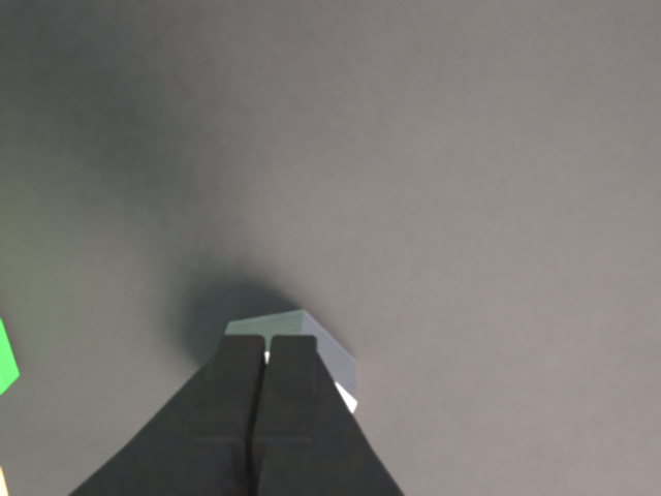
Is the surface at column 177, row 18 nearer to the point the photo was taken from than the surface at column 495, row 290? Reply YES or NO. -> YES
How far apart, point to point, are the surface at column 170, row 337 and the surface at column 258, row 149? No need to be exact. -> 5cm
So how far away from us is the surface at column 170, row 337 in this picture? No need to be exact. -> 13cm
